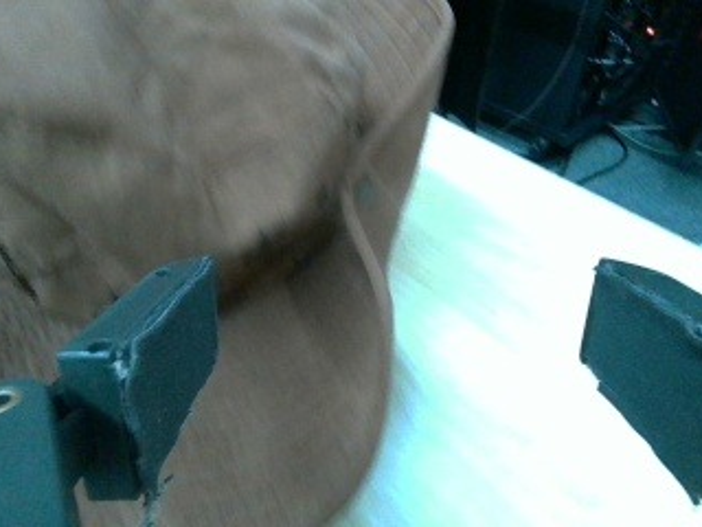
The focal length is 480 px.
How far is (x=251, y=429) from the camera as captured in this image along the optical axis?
267 millimetres

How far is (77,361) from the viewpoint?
6.3 centimetres

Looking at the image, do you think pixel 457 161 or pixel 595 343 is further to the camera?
pixel 457 161

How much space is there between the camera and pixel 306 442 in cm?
26.4

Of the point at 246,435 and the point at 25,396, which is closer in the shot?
the point at 25,396

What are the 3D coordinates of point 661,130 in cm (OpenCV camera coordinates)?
(115.7, -49.5, 176.0)

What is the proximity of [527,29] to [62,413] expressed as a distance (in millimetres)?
1612

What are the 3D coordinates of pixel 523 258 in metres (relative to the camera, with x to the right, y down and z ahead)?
(0.139, -0.004, 0.383)

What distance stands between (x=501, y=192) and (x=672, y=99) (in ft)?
4.938

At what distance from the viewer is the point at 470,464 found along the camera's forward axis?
26.0 cm

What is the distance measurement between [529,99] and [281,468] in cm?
154.2

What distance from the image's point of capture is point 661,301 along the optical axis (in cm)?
7.5

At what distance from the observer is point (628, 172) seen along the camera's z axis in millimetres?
1573

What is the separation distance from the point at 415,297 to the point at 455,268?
4.6cm

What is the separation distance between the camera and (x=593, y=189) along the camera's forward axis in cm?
149.9

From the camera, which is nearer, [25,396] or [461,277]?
[25,396]

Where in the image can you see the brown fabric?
(108, 165)

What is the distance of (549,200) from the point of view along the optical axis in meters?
0.440
